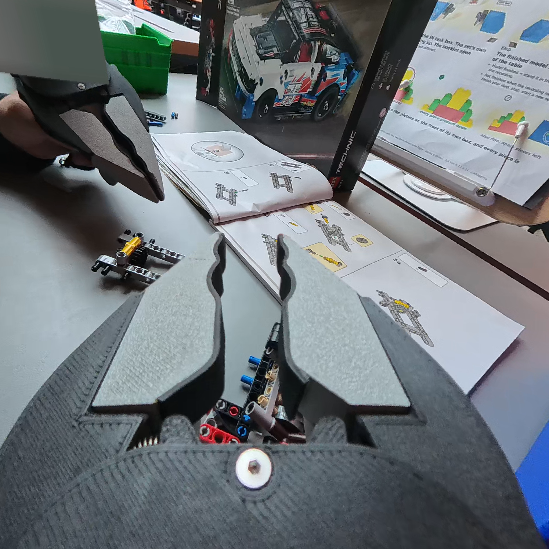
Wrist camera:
Does the chassis at pixel (258, 397) lie farther from the camera than pixel (379, 538)? (Y/N)
Y
Would you say pixel (267, 5) is behind pixel (497, 206), depth-wise, from the camera's view? (Y/N)
Y
Please report the distance between the lens and pixel (10, 337).
18.6cm
